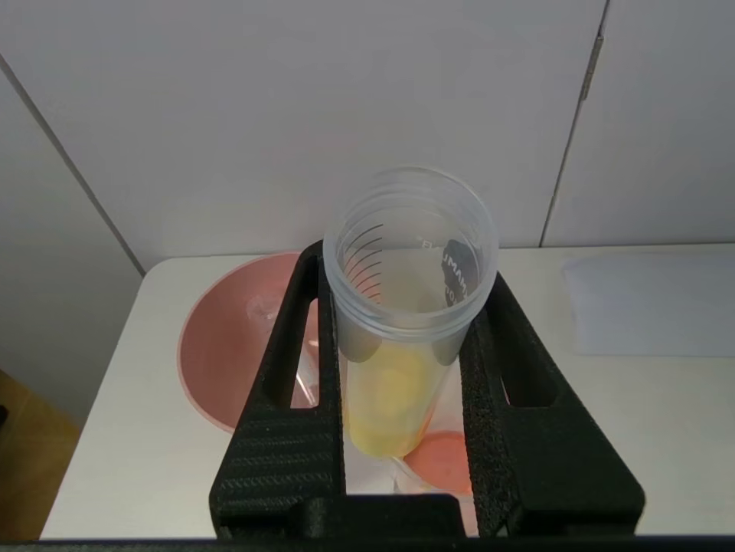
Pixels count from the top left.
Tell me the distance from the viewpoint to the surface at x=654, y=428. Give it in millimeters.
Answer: approx. 357 mm
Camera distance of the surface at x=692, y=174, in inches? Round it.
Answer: approx. 16 in
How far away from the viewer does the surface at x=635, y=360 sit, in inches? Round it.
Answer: approx. 15 in
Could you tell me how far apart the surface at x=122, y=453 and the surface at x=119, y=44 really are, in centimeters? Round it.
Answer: approx. 30 cm
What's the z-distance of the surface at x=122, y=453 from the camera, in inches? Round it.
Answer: approx. 15 in
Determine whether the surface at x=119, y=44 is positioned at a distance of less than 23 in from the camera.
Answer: yes
